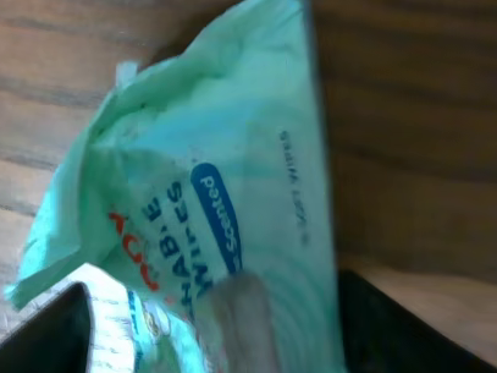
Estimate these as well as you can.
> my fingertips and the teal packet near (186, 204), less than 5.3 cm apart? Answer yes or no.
Yes
